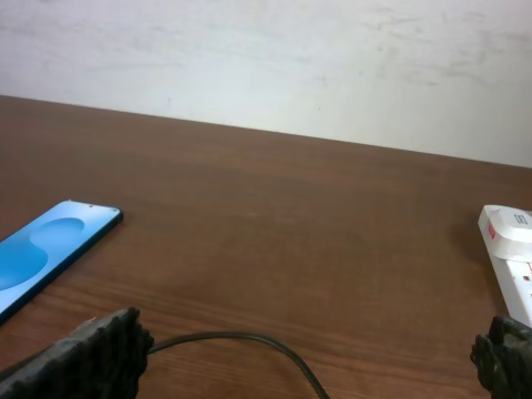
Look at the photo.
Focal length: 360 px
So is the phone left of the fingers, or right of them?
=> Hmm, left.
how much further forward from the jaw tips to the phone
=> That'd be 0.177 meters.
